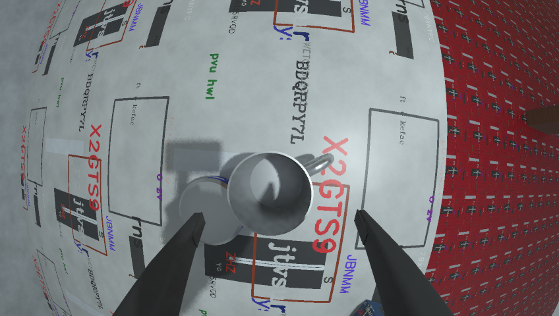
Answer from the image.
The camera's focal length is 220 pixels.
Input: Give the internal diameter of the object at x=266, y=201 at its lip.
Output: 2.8 inches
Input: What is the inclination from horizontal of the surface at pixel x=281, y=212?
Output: 88 degrees
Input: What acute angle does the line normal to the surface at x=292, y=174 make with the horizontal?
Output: 90 degrees
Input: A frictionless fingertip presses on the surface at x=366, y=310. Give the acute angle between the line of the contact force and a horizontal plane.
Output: 0 degrees
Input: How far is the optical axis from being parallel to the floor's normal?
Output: 3 degrees
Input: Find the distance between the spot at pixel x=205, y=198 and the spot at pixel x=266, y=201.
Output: 3.0 inches
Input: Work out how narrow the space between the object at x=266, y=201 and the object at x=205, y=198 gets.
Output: 0.3 inches
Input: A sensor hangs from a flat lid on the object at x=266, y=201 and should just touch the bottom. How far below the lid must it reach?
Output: 3.6 inches
